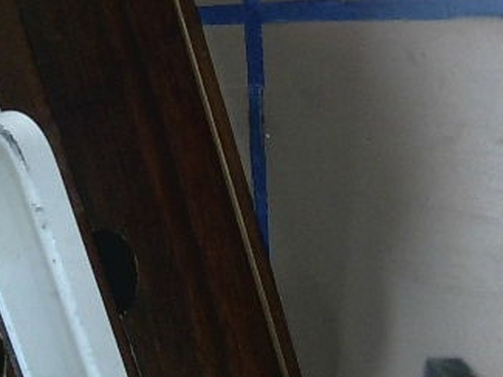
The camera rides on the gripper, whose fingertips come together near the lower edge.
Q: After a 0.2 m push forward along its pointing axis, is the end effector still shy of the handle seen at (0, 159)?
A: No.
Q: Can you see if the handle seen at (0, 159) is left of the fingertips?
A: Yes.
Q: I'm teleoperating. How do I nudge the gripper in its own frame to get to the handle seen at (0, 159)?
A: Left 0.068 m / up 0.030 m / forward 0.106 m.
